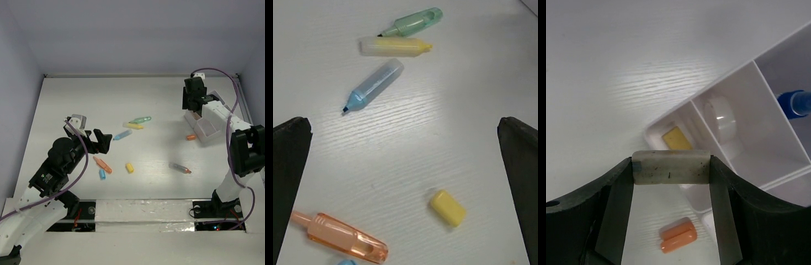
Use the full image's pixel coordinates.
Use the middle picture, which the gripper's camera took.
Question: What's the grasp width for the yellow cap at 447,207 (cm)?
Answer: 2.7

Question: Length of the yellow cap at 447,207 (cm)?
Answer: 4.3

